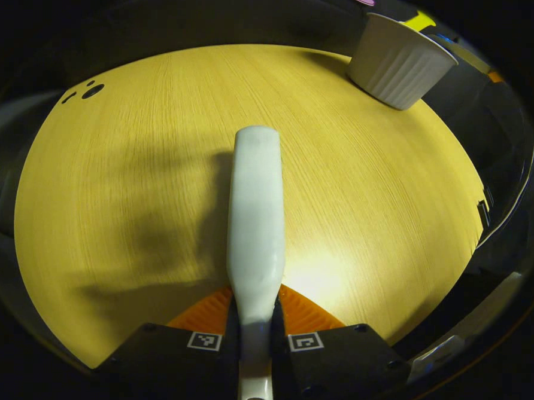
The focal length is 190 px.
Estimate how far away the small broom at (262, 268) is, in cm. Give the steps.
Physical size: about 3.3 cm
Edges: (227, 268), (284, 268)
Size in pixels = 284 - 227 = 57 px
Distance = focal length * physical size / size in pixels = 190 * 3.3 / 57 = 11.0 cm
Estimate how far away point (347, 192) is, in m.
0.19
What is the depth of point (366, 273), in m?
0.16
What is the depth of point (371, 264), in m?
0.17
